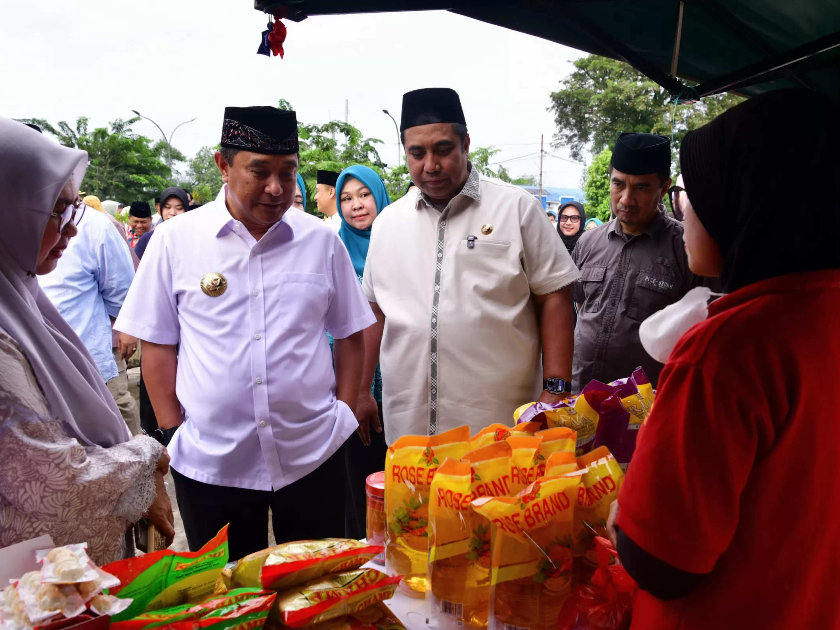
Operator: Depth-wise, the black trousers seen at x=252, y=509 or the gold packaging bag seen at x=531, y=563: which comes first? Format: JSON
Robot: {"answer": "gold packaging bag"}
